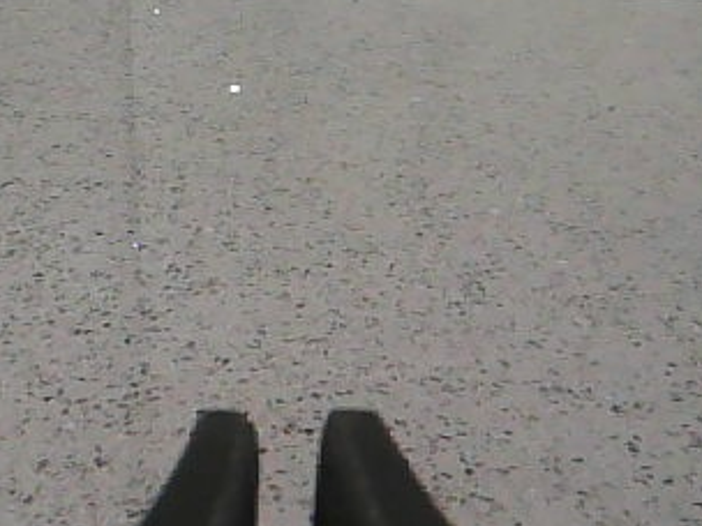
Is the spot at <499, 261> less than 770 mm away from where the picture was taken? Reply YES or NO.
YES
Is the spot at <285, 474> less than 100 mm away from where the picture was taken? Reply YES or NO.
NO
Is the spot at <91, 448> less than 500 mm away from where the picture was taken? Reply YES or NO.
YES
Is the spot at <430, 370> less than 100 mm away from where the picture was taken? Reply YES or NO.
NO
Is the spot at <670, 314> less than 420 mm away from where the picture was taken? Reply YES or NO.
YES
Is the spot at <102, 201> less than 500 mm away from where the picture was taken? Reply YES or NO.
YES
